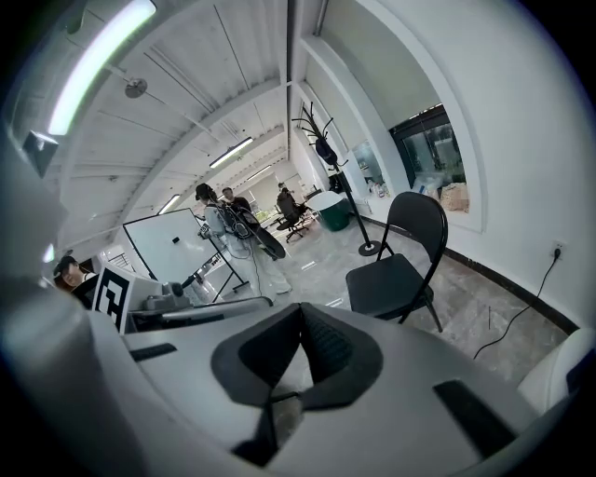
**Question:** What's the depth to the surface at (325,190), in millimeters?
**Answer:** 3754 millimeters.

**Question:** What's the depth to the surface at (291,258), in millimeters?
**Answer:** 2608 millimeters.

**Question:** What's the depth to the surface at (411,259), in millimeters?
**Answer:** 1133 millimeters.

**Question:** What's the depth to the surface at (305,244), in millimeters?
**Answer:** 2814 millimeters.

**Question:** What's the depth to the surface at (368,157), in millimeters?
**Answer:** 1851 millimeters.

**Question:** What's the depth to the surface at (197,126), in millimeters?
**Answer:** 1631 millimeters.

